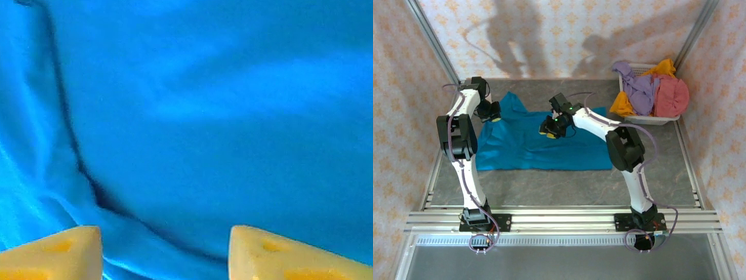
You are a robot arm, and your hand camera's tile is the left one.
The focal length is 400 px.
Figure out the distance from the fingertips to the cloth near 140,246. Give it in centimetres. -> about 8.6 centimeters
